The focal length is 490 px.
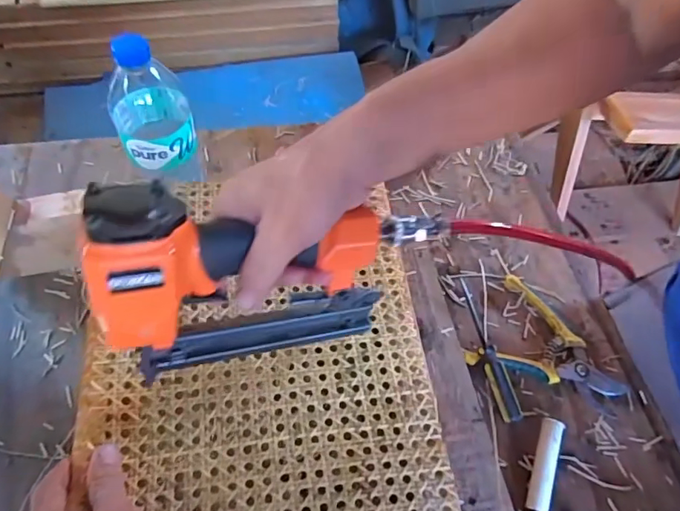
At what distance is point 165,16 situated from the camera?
1674mm

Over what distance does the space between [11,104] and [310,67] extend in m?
1.083

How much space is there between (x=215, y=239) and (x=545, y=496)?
0.418 m

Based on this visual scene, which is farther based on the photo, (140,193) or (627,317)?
(627,317)

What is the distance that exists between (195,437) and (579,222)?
1.553 m

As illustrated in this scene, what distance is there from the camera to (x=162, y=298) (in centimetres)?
30.9

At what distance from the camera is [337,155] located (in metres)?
0.309

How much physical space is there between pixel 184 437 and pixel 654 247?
173.4 cm

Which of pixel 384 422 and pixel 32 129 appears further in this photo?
pixel 32 129

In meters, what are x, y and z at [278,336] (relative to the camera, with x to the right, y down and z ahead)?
(-0.051, 0.066, 0.404)

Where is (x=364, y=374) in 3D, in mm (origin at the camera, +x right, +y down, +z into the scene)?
(22, 109, 453)

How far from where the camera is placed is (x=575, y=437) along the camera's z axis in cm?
55.4

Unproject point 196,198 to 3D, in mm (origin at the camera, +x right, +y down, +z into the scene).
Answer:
(-152, -60, 524)

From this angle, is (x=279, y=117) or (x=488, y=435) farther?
(x=279, y=117)

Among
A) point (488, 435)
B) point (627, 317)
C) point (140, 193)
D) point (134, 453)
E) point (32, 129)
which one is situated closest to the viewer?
point (140, 193)

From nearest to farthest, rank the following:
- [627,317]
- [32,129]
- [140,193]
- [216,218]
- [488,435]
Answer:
[140,193] → [216,218] → [488,435] → [627,317] → [32,129]

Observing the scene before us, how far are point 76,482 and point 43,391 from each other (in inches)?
8.17

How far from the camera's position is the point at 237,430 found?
42.0 centimetres

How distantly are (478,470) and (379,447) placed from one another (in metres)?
0.109

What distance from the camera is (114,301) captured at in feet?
0.967

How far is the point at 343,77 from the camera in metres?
1.868

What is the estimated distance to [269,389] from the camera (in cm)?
43.9

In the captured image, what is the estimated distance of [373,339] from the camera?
47.1 cm
